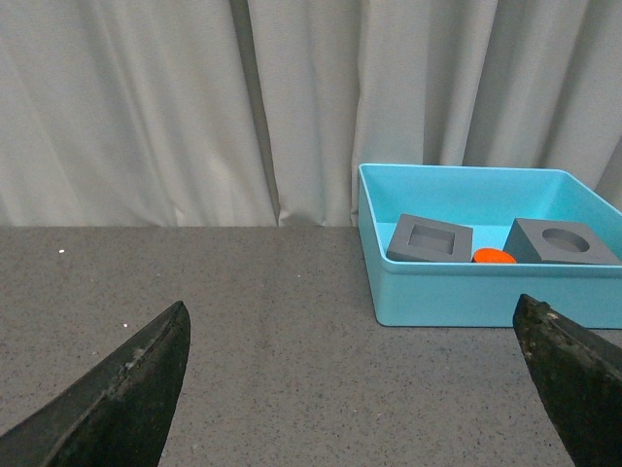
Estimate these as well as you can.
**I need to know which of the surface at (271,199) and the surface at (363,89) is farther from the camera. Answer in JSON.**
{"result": "surface at (271,199)"}

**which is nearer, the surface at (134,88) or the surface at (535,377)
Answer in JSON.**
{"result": "surface at (535,377)"}

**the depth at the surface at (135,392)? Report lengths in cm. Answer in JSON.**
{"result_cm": 7.2}

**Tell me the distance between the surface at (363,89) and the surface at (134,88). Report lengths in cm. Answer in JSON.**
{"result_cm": 30.1}

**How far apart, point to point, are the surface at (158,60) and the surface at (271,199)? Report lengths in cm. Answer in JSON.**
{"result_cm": 24.2}

